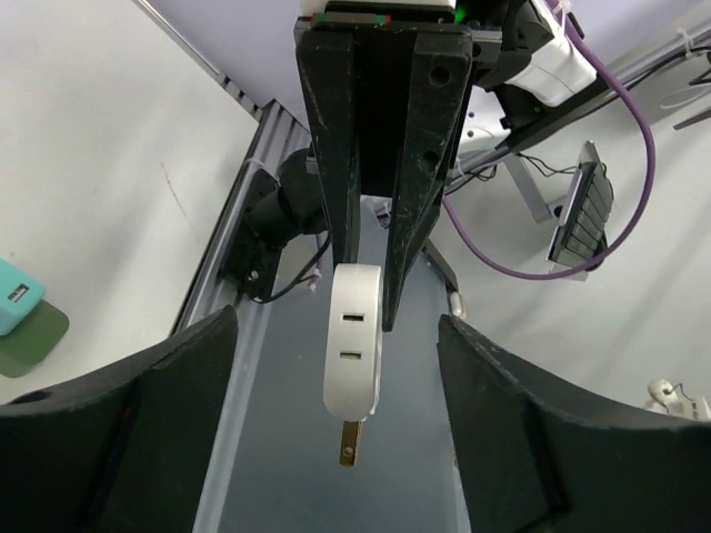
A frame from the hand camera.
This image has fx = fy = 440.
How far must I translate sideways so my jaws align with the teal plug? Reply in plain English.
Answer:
With respect to the gripper tips, the lateral displacement of the teal plug is 192mm to the left.
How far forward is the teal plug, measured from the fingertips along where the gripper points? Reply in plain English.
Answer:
Depth-wise, along the approach, the teal plug lies in front of the fingers by 66mm.
